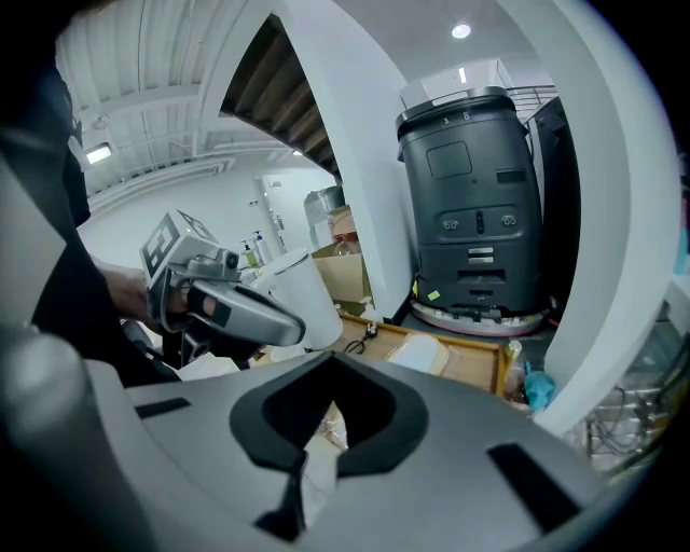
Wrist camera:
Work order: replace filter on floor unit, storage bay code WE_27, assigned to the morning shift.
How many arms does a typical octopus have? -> Eight arms
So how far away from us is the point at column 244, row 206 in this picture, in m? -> 2.533 m
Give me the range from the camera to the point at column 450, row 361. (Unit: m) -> 0.262 m
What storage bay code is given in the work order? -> The storage bay code is WE_27.
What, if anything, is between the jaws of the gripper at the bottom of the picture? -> Something pale and crinkled shows through the gap between the jaws, but it isn't clear whether they are gripping it.
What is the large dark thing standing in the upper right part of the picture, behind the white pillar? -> It is a tall dark grey machine with a rounded body and a wide base, like a floor-cleaning robot.
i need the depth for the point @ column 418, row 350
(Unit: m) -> 0.293 m
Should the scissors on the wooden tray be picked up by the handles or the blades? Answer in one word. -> Handles
